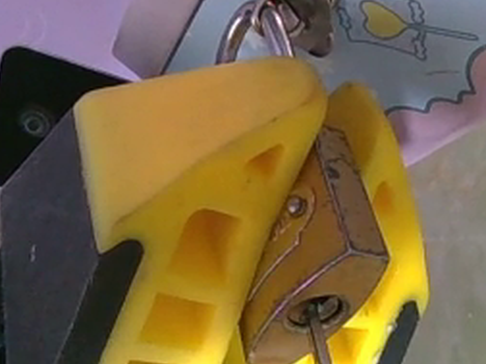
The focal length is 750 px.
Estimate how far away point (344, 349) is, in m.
0.128
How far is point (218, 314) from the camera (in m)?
0.112
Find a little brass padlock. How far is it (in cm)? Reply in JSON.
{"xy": [326, 257], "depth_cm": 10.5}
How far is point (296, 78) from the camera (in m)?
0.115
